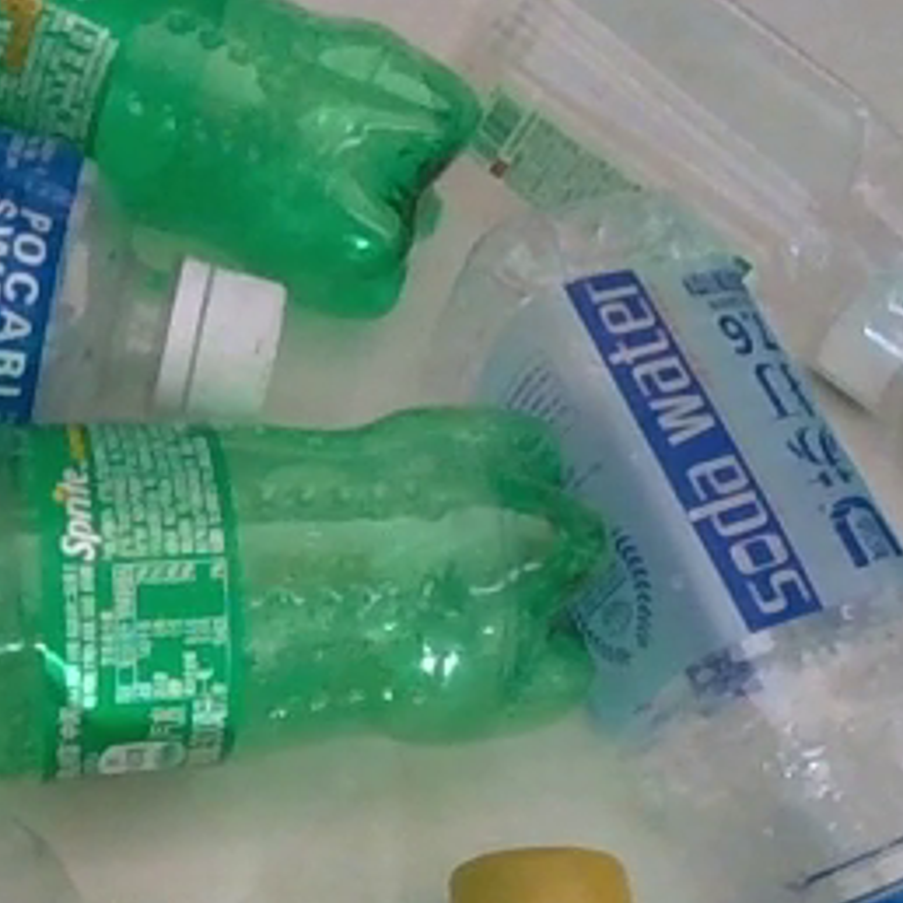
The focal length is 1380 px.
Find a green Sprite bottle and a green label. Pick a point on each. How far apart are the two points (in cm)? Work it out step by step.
Green Sprite bottle: at (64, 596), depth: about 21.0 cm
Green label: at (134, 498), depth: about 21.7 cm
Offset across the image: about 1.8 cm
Depth offset = 21.7 - 21.0 = 0.7 cm
Distance = sqrt(offset across the image^2 + depth offset^2) = sqrt(1.8^2 + 0.7^2) = 1.9 cm
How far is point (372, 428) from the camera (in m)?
0.247
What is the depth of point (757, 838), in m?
0.250
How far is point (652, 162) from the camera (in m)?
0.298
